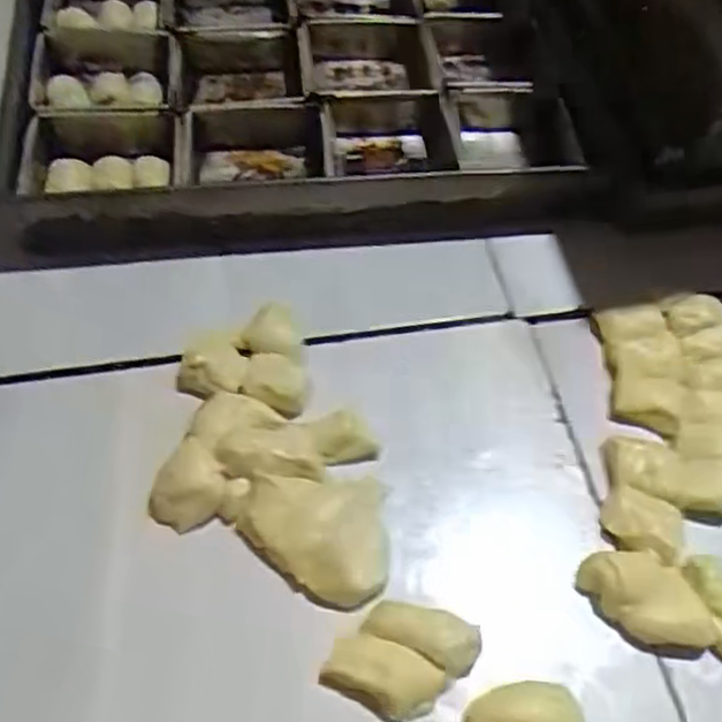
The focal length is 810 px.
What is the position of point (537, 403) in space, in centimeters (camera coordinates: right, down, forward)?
(12.0, 2.9, 54.9)

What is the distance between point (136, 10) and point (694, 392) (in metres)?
0.585

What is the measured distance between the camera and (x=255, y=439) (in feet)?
1.622

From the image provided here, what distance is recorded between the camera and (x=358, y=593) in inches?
18.01

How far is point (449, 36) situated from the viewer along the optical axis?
727 mm

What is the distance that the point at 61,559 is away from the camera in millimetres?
716

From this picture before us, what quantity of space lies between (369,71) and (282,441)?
397mm

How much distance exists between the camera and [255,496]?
1.579 ft

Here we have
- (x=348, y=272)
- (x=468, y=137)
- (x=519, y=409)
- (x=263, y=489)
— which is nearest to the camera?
(x=263, y=489)

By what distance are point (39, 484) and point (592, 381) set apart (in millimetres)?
470

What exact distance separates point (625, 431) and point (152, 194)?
362mm

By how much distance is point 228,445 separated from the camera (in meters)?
0.488

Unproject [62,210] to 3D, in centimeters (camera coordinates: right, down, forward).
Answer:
(-20.4, -10.3, 55.1)

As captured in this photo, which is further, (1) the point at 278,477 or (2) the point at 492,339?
(2) the point at 492,339

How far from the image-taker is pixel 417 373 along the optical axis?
55.7 centimetres

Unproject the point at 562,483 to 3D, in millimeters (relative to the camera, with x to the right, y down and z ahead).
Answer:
(129, 78, 520)

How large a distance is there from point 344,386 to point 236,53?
12.87 inches

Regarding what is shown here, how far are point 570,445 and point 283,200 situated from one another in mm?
264

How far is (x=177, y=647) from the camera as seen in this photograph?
2.350 ft

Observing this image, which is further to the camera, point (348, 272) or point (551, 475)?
point (348, 272)

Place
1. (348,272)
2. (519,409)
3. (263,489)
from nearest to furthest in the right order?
1. (263,489)
2. (519,409)
3. (348,272)

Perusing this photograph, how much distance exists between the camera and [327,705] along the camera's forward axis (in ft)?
2.287

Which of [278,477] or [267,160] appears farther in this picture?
[267,160]
